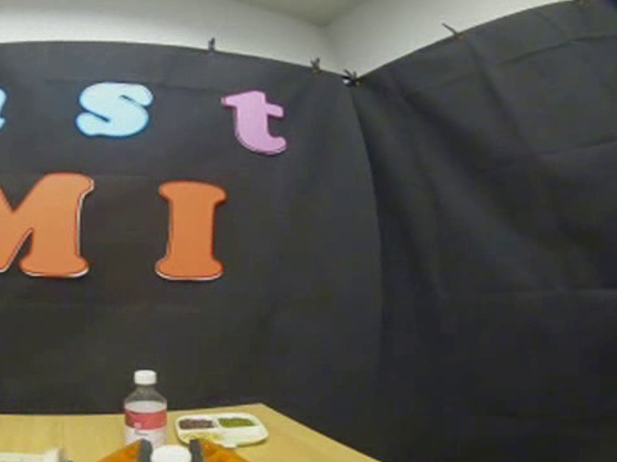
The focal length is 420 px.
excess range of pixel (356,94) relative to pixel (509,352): 40 cm
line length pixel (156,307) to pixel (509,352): 79 cm
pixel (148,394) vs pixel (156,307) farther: pixel (156,307)
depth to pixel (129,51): 92 cm
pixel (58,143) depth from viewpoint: 77 cm
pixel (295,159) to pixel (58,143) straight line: 57 cm
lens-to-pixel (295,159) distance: 107 cm
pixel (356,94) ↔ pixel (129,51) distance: 66 cm
